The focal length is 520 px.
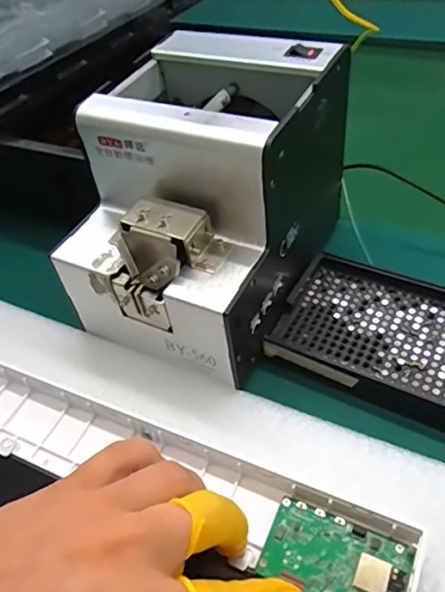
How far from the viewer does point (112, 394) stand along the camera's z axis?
0.332 m

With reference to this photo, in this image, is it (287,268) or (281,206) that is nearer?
(281,206)

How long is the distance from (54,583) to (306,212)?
266mm

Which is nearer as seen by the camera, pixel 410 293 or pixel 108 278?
pixel 108 278

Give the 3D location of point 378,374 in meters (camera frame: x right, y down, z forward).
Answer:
(0.093, 0.047, 0.310)

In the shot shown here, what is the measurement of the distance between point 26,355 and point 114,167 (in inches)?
5.69

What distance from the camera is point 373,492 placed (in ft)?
0.873

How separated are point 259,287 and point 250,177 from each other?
0.212ft

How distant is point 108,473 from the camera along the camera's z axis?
230mm

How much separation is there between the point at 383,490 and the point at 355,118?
0.641 metres

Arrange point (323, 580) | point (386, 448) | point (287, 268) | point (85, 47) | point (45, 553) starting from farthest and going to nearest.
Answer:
point (85, 47)
point (287, 268)
point (386, 448)
point (323, 580)
point (45, 553)

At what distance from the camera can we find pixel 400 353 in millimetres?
320

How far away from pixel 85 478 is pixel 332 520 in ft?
0.398

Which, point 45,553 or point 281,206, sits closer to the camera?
point 45,553

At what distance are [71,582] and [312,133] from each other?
0.254 metres

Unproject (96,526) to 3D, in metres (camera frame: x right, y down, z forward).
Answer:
(-0.049, 0.090, 0.200)

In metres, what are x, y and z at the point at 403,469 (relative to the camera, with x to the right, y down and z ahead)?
(0.095, 0.091, 0.274)

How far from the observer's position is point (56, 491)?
0.223 meters

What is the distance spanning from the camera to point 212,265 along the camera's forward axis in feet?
0.963

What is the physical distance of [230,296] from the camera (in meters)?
0.278

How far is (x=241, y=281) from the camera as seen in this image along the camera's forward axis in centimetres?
28.4

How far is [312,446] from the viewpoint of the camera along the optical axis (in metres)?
0.289

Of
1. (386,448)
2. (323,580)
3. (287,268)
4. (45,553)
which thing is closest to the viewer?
(45,553)
